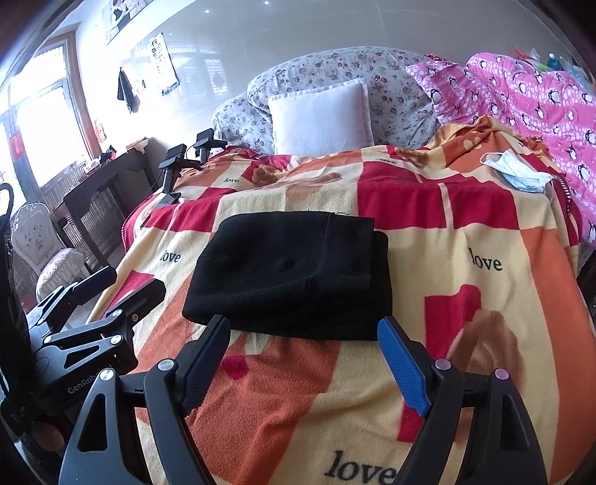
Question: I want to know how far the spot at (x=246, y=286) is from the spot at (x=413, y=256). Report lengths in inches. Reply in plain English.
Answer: As the crow flies, the spot at (x=246, y=286) to the spot at (x=413, y=256) is 7.5 inches.

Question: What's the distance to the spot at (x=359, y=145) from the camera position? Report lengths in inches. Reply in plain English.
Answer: The spot at (x=359, y=145) lies at roughly 27.4 inches from the camera.

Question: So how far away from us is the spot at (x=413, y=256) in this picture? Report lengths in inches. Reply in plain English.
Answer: The camera is separated from the spot at (x=413, y=256) by 9.8 inches.

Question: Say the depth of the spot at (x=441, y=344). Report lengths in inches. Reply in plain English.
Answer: In this image, the depth of the spot at (x=441, y=344) is roughly 6.6 inches.

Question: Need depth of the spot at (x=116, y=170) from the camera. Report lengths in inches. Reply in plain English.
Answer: The distance from the camera to the spot at (x=116, y=170) is 48.8 inches.

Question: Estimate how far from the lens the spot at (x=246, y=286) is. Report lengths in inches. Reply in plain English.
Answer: The camera's distance to the spot at (x=246, y=286) comes out to 8.5 inches.

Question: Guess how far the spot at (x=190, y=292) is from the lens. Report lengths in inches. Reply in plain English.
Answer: The picture puts the spot at (x=190, y=292) at a depth of 9.0 inches.

